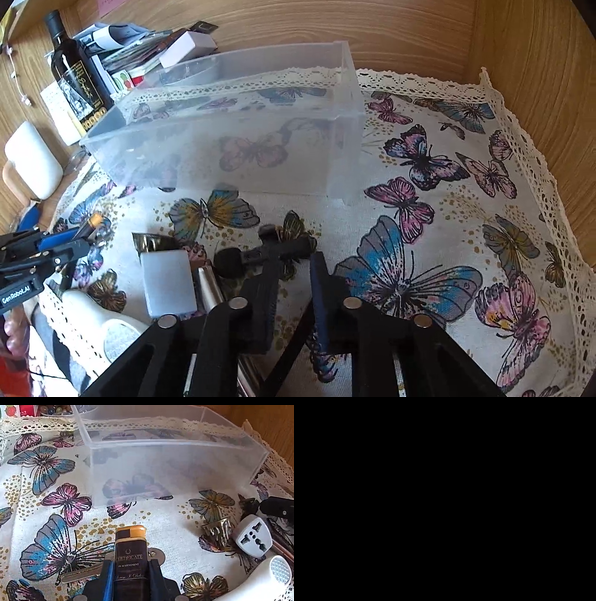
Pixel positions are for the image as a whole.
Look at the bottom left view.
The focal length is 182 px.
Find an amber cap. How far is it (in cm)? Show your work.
Location: (137, 531)
Edges: (115, 534), (145, 530)
Size in the image = √((145 - 115)² + (534 - 530)²) = 30 px
True size ≈ 2.1 cm
Distance from the camera = focal length × true size / size in the image = 182 × 2.1 / 30 = 12.7 cm
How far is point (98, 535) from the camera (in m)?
0.157
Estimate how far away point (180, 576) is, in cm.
14.5
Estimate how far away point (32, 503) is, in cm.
17.1
